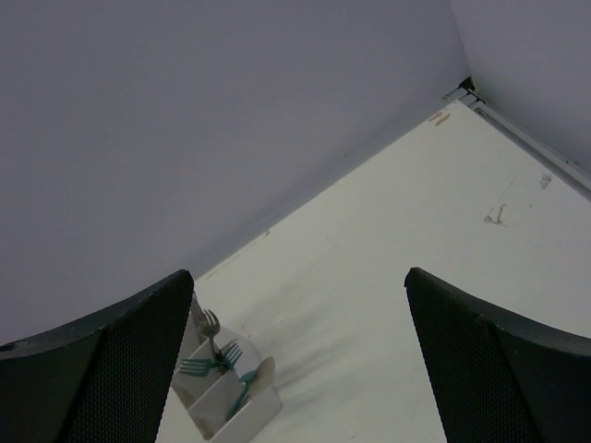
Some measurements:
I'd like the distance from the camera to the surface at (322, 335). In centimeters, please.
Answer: 55.9 cm
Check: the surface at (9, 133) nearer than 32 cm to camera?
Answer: no
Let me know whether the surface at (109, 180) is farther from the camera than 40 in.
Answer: no
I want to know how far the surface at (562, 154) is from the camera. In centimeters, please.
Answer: 51.0 cm
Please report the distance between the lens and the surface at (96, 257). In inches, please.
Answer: 29.8 in
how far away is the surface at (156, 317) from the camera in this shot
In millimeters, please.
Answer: 114 mm
